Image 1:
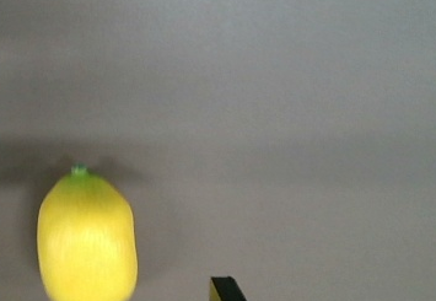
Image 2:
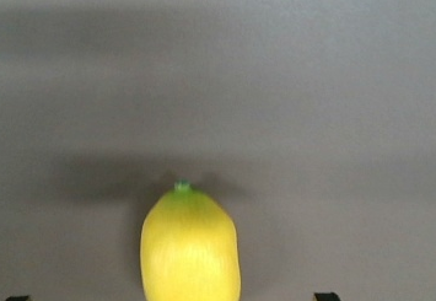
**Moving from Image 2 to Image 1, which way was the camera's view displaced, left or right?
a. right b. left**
a.

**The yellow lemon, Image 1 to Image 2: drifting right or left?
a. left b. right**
b.

